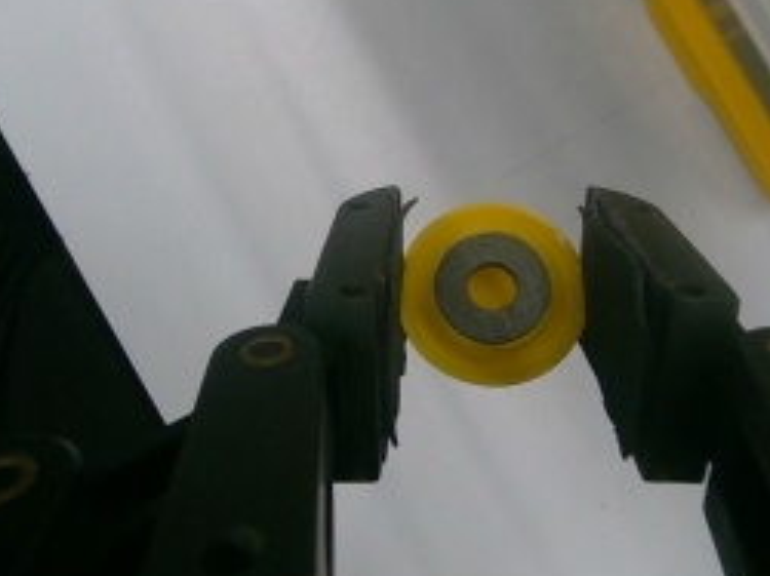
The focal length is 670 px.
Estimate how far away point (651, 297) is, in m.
0.08
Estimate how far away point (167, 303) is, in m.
0.34
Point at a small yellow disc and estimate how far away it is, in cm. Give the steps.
Position in the image: (491, 303)
Edges: (492, 204), (492, 383)
Size in pixels = 383 - 204 = 179 px
Real size ≈ 2.6 cm
Depth = focal length * real size / size in pixels = 670 * 2.6 / 179 = 9.7 cm
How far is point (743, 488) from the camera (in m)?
0.07
